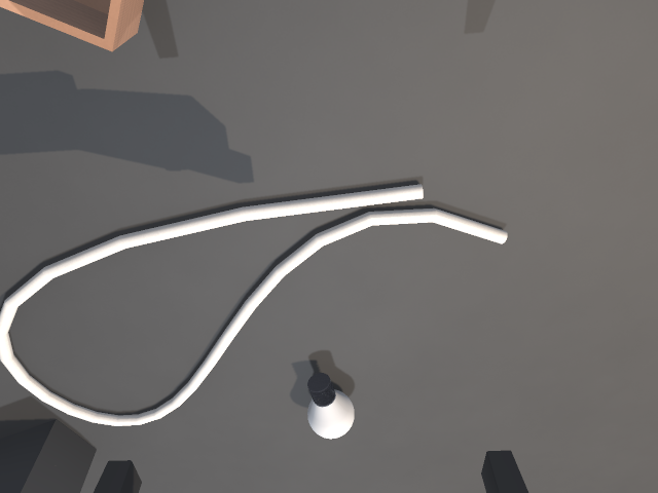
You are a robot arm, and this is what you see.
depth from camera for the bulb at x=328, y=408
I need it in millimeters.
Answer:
276
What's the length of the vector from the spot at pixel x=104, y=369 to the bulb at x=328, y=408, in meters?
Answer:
0.134
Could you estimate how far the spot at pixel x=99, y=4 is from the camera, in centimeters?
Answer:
16.7
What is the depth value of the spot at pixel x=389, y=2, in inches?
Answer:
6.8
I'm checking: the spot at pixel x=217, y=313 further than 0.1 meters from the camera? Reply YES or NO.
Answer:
YES
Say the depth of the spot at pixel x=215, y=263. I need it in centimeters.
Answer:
23.9
